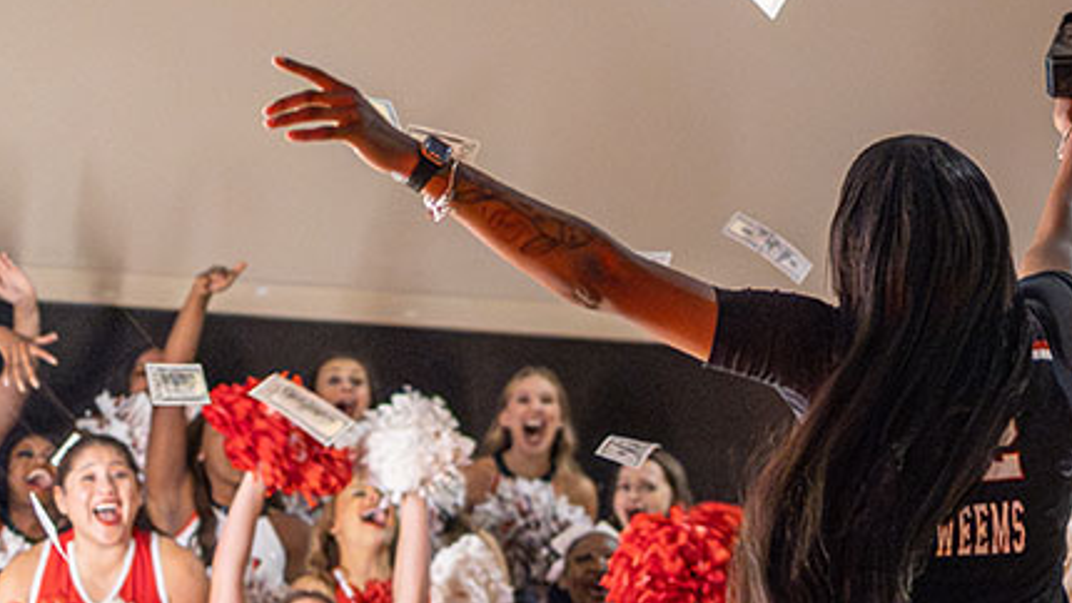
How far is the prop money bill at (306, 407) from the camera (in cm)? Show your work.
Edges: (260, 380), (355, 443)
Real size ~ 30.1 cm
Apparent size = sqrt((355 - 260)**2 + (443 - 380)**2) = 114 px
Focal length ~ 2440 px
Distance from the camera = focal length * real size / apparent size = 2440 * 30.1 / 114 = 644.2 cm
